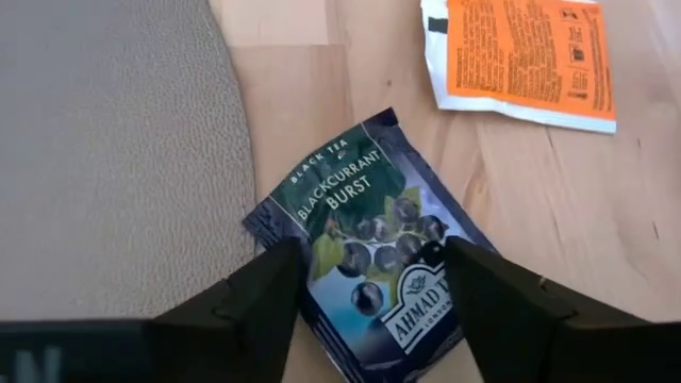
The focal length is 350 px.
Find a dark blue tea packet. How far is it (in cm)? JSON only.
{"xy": [363, 201], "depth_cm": 10.9}
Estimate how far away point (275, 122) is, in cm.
13.5
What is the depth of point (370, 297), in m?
0.10
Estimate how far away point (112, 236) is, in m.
0.12
